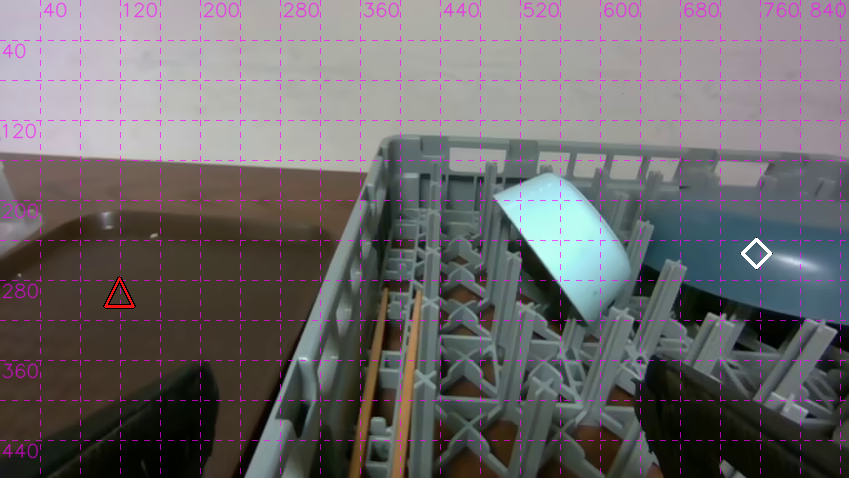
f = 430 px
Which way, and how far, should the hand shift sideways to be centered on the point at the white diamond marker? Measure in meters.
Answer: right by 0.211
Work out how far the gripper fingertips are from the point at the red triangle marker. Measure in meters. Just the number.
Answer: 0.383
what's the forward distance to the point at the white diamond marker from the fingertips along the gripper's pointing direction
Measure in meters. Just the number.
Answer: 0.170
